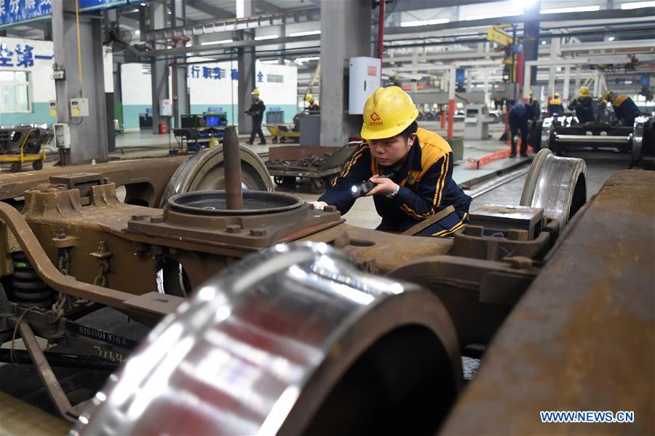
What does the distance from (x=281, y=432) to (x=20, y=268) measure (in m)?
1.83

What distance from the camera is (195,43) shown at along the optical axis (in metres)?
18.3

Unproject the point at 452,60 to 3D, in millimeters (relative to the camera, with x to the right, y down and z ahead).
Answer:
(4420, -5580, 20000)

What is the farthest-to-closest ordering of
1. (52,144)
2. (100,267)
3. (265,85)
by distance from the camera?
(265,85), (52,144), (100,267)

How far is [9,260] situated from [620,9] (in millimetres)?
17310

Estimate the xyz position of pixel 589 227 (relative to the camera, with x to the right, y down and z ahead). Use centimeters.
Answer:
(61, 2, 132)

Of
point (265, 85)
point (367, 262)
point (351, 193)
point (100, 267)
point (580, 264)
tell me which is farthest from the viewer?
point (265, 85)

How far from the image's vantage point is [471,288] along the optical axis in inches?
51.9

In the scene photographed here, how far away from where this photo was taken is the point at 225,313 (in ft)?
2.47

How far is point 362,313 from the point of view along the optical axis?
2.43 ft

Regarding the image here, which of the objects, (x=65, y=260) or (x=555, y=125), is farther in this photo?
(x=555, y=125)

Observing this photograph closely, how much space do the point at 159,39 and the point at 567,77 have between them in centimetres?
1286

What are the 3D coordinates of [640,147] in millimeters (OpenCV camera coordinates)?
(4462, -1003, 8062)

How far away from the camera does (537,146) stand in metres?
11.2

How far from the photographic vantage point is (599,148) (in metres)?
9.44

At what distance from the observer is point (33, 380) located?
2475mm

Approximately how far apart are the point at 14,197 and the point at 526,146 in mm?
11796

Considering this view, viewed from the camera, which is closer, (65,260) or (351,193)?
(65,260)

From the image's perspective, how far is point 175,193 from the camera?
2.74 m

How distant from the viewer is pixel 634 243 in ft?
3.91

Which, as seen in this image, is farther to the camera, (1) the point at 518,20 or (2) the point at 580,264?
(1) the point at 518,20

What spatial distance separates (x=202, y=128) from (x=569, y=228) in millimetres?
13309

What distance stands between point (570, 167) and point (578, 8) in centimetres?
2323
